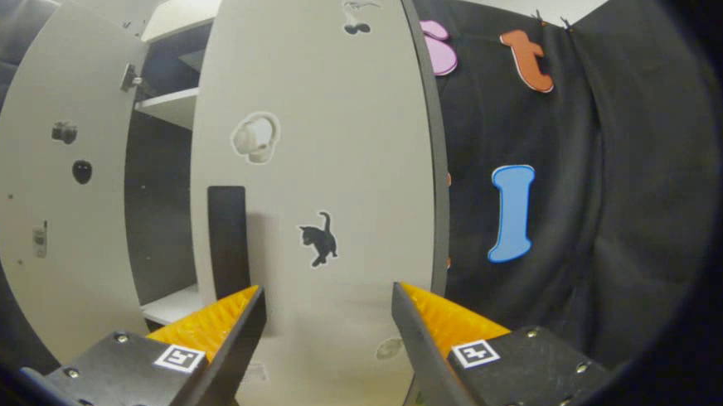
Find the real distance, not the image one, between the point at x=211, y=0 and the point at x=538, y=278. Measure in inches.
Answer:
47.3 inches
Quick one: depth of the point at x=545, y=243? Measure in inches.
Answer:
27.6 inches
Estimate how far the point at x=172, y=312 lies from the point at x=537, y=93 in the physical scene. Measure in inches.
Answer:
46.2 inches
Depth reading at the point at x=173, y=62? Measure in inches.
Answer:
15.5 inches
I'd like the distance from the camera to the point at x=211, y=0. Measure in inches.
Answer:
11.6 inches
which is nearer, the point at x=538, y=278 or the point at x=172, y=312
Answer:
The point at x=172, y=312
